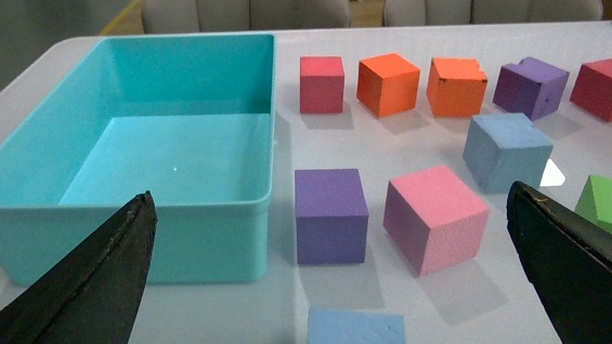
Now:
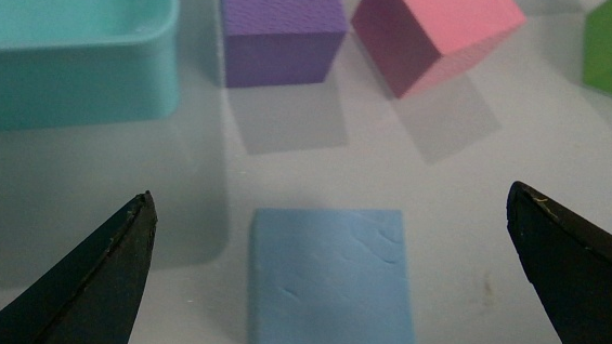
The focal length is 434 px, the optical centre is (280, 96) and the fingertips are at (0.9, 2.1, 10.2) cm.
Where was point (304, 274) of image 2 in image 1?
out of view
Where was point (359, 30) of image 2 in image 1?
[388, 230]
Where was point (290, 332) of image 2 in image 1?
out of view
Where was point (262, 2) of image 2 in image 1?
[318, 200]
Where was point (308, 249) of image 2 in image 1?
[341, 332]
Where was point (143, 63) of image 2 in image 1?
[251, 221]
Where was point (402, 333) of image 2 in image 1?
out of view
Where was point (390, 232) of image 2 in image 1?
[395, 328]
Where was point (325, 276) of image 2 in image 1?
out of view
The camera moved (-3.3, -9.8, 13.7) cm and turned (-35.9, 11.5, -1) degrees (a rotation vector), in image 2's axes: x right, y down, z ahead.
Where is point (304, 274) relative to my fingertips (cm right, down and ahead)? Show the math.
In image 1: out of view, so can't triangulate
Depth by eye ≈ 16.3 cm
Right of the camera = (x − centre x) × depth ÷ focal length = (304 − 280) × 16.3 ÷ 434 = 0.9 cm
Down from the camera = (y − centre y) × depth ÷ focal length = (274 − 96) × 16.3 ÷ 434 = 6.7 cm
Offset = (right, down, depth) − fingertips = (0.9, 6.7, 16.3) − (0.9, 2.1, 10.2) = (0.0, 4.6, 6.1) cm
Between the fingers? no
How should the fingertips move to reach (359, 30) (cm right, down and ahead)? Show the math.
In image 1: (388, 230)
Lens distortion: small
Corrected for the turn = (388, 230) rotated by (35.9, -11.5, 1) degrees = (297, -51)
Disparity in y = -51 − 30 = -81 px
Pixels from centre = -51 − 96 = -147 px
Depth = (focal length × move down − pixels from centre × move ahead) ÷ disparity = (434 × (-9.8) − (-147) × 13.7) ÷ (-81) = (-4253.2 − (-2013.9)) ÷ (-81) = -2239.3 ÷ (-81) = 27.6 cm
Right of the camera = (x − centre x) × depth ÷ focal length = (359 − 280) × 27.6 ÷ 434 = 5.0 cm
Down from the camera = (y − centre y) × depth ÷ focal length = (30 − 96) × 27.6 ÷ 434 = -4.2 cm
Offset = (right, down, depth) − fingertips = (5.0, -4.2, 27.6) − (0.9, 2.1, 10.2) = (4.1, -6.3, 17.4) cm
Between the fingers? no
